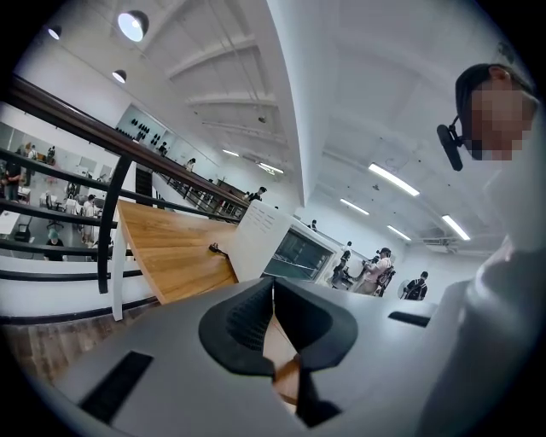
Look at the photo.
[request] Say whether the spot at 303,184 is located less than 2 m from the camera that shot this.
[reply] no
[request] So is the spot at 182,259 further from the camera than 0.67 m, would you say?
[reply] no
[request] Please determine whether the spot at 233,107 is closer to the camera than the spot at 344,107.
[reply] no
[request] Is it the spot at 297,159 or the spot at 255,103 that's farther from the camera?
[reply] the spot at 255,103
